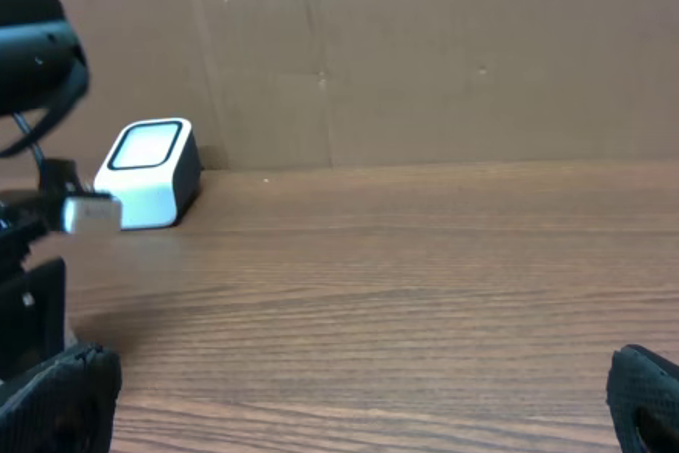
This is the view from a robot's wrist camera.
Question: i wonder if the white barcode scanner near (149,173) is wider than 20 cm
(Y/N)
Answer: N.

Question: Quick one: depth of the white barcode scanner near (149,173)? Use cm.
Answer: 53.4 cm.

